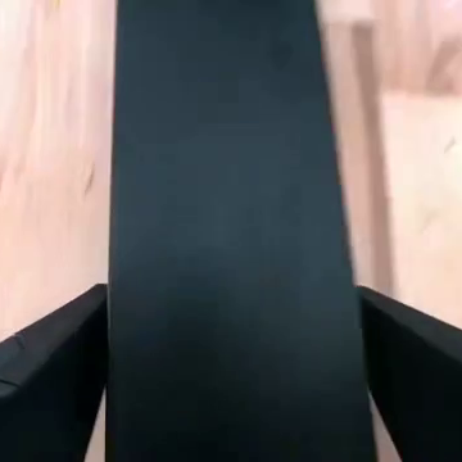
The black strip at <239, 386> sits 8 centimeters from the camera.
